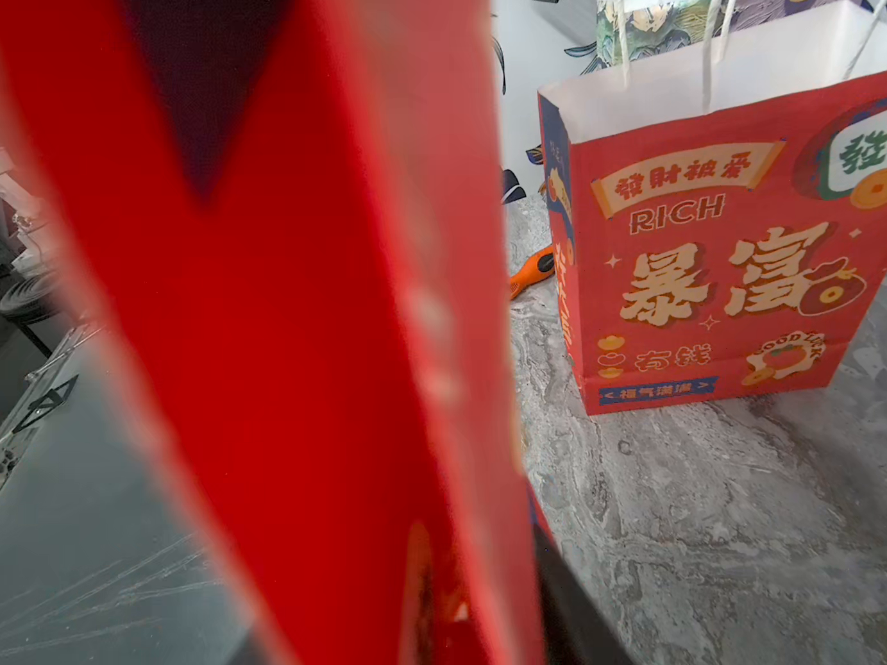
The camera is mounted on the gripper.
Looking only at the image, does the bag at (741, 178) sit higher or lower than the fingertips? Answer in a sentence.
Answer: In the image, the bag at (741, 178) appears higher than the fingertips.
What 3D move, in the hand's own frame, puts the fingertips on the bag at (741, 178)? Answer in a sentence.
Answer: In gripper coordinates, the offset from the fingertips to the bag at (741, 178) is 19.3 centimeters to the right, 3.4 centimeters up and 21.2 centimeters forward.
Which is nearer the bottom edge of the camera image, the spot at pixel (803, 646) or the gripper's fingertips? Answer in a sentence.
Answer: The spot at pixel (803, 646) is closer to the bottom edge than the gripper's fingertips.
